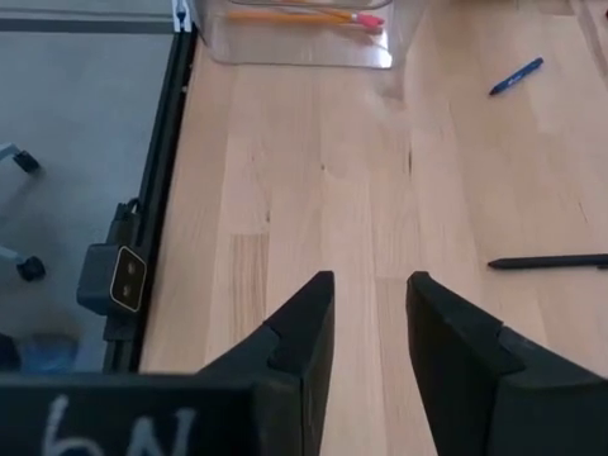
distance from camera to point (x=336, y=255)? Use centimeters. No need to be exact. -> Around 37 centimeters.
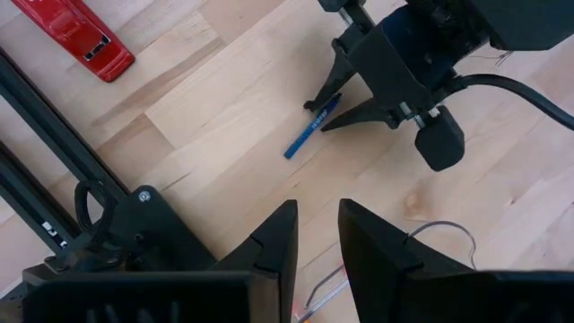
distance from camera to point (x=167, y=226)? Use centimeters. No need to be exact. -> Around 26 centimeters.
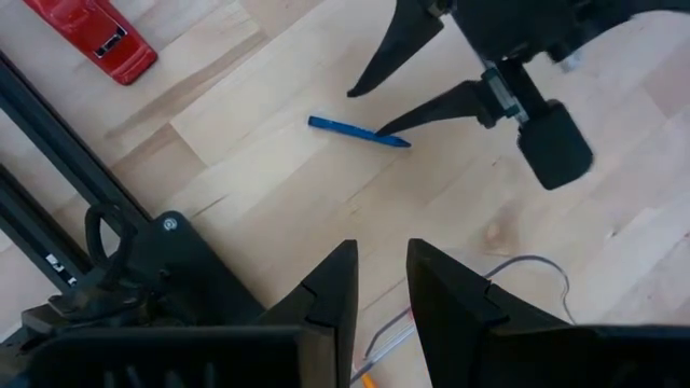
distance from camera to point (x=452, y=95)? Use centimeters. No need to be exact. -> Around 20 centimeters.
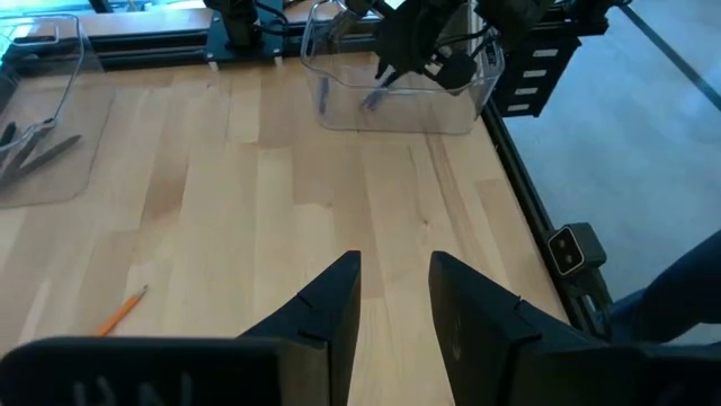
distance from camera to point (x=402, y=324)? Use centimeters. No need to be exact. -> Around 38 centimeters.
